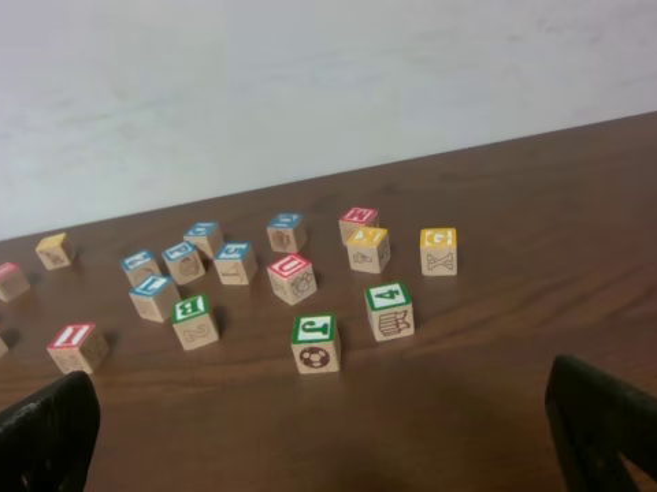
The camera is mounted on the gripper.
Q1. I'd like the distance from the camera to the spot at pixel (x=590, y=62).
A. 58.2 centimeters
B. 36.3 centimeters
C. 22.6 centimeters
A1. A. 58.2 centimeters

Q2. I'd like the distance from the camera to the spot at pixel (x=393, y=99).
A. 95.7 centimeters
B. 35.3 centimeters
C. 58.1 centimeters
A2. C. 58.1 centimeters

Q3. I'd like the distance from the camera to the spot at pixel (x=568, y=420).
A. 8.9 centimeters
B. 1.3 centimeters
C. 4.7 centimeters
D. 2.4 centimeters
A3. A. 8.9 centimeters

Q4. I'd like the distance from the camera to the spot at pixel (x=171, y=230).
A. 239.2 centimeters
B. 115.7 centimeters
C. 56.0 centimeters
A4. C. 56.0 centimeters

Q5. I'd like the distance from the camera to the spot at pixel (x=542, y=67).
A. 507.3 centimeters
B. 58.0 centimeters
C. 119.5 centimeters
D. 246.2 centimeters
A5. B. 58.0 centimeters

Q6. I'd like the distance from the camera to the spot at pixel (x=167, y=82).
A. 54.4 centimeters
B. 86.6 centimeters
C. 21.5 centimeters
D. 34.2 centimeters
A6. A. 54.4 centimeters

